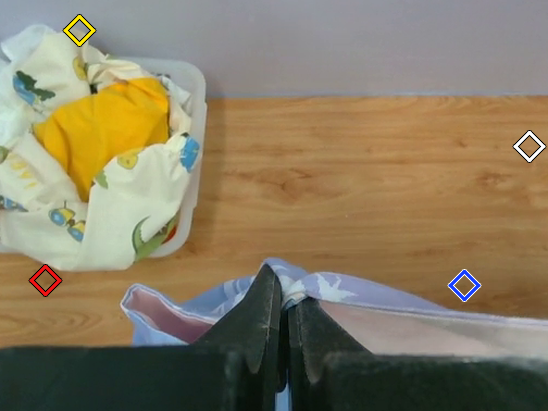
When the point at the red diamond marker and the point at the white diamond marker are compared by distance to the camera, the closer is the point at the red diamond marker.
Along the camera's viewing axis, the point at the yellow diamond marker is 535 millimetres out.
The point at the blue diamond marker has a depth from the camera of 577 millimetres.
